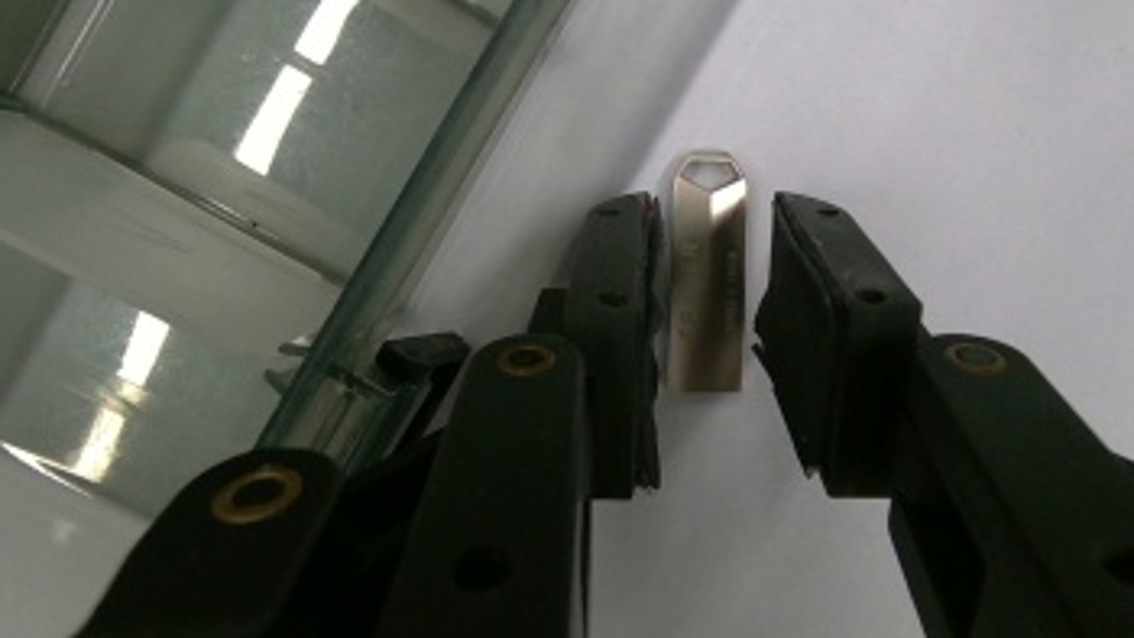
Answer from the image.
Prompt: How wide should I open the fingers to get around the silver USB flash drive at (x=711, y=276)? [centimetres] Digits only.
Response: 1.1

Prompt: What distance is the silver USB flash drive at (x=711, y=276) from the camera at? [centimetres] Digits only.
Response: 10.5

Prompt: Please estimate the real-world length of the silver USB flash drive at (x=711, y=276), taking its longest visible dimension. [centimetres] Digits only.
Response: 3.7

